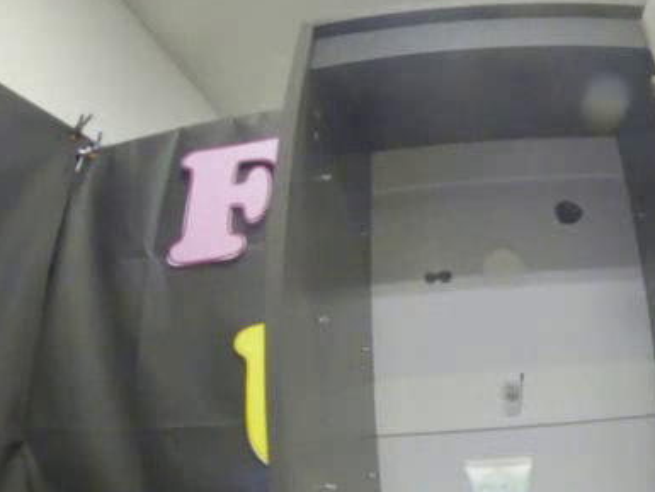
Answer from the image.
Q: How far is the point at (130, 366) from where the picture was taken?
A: about 105 centimetres
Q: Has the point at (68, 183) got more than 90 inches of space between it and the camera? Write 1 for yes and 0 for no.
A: 0
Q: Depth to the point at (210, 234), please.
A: about 119 centimetres
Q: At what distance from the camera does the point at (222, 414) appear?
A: about 95 centimetres
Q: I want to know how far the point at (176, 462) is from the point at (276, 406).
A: about 65 centimetres
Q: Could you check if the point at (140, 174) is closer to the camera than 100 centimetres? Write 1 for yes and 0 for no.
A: 0
